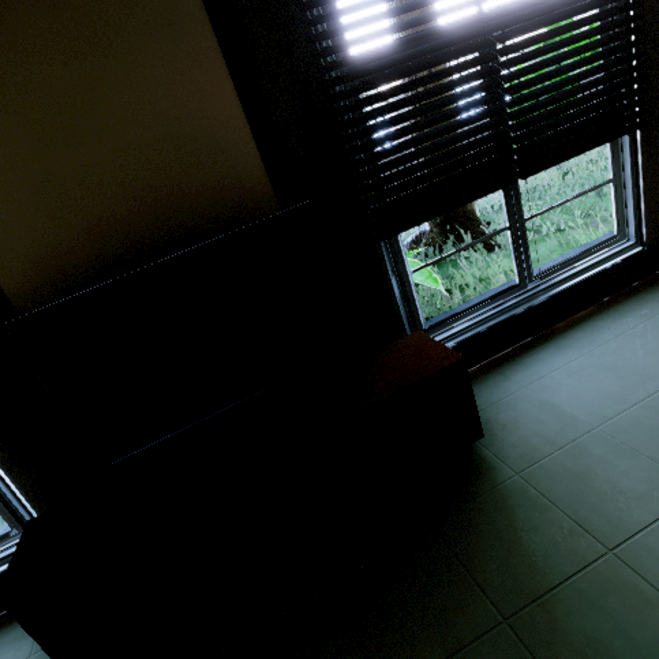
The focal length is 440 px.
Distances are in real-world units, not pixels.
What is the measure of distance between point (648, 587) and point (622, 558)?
0.12 metres

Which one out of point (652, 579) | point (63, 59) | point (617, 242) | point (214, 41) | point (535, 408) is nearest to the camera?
point (652, 579)

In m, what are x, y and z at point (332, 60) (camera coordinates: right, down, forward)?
(0.01, -1.37, 2.17)

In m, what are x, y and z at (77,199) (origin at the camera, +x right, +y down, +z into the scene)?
(-1.13, -0.58, 1.91)

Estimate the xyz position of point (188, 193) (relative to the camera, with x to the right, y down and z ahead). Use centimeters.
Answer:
(-67, -66, 205)

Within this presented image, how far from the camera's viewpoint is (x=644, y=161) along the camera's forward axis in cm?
304

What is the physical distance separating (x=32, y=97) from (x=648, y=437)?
3.15 metres

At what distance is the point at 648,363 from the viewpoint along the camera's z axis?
2.58m

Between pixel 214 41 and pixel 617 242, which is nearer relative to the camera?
pixel 214 41

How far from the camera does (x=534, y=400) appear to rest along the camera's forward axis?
261 cm

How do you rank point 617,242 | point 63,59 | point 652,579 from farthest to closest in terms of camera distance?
point 617,242, point 63,59, point 652,579

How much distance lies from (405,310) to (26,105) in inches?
84.7

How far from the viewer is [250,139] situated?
2.07 metres

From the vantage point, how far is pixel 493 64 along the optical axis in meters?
2.50

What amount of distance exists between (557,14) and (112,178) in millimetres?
2613

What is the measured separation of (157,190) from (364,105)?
3.72 ft

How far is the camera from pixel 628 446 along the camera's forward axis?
2.13m

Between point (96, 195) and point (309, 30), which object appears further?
point (309, 30)

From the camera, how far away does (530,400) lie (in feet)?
8.61

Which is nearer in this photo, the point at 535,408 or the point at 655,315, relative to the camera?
the point at 535,408

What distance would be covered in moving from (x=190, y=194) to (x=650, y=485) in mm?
2433

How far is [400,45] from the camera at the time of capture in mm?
2205

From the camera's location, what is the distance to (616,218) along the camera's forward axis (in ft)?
10.4
